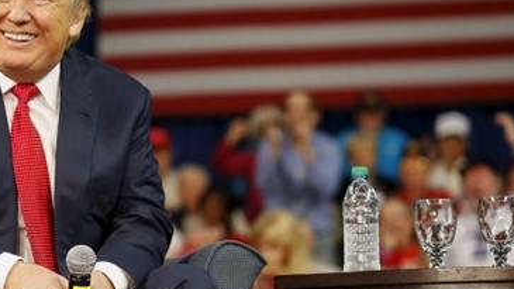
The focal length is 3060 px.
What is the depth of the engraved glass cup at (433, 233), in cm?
608.9
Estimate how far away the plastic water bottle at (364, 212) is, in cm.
628.7
